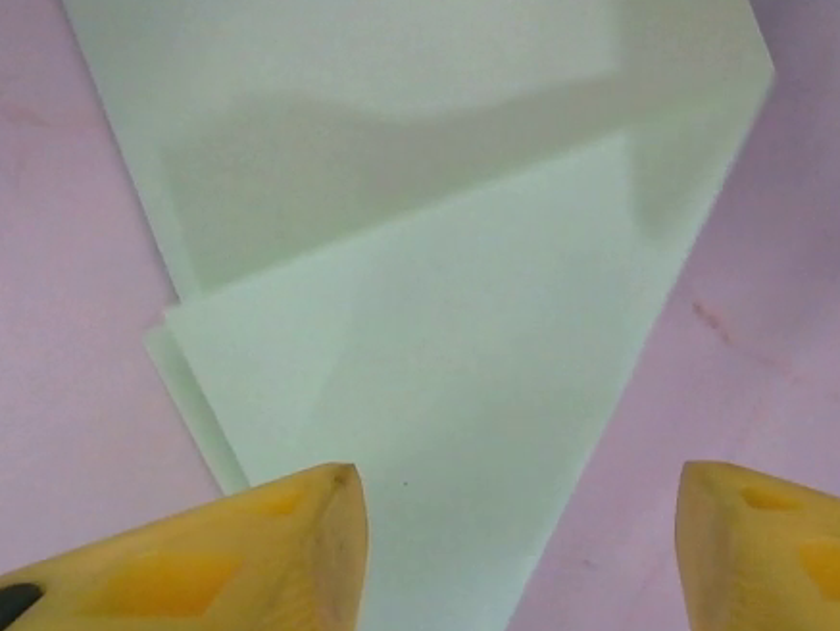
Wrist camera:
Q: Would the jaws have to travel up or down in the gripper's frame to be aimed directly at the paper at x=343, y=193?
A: Up
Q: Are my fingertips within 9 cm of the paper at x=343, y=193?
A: Yes
